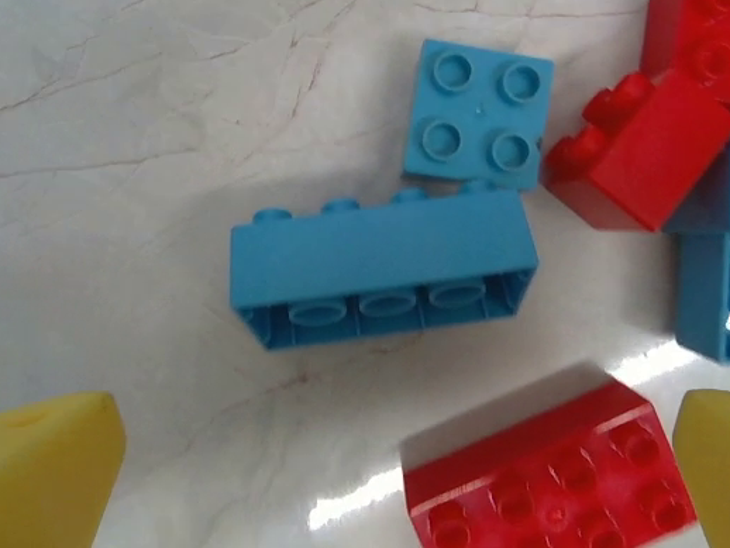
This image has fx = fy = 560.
Which way in the image should the red lego at [650, 140] be dragged so it ends up nearer the small blue brick at [481, 100], left or right?
a. left
b. right
a. left
If the aim is to nudge the red lego at [650, 140] so it ends up nearer the small blue brick at [481, 100], should the gripper contact the red lego at [650, 140] on its right or left side from the camera's perspective?
a. left
b. right
b. right
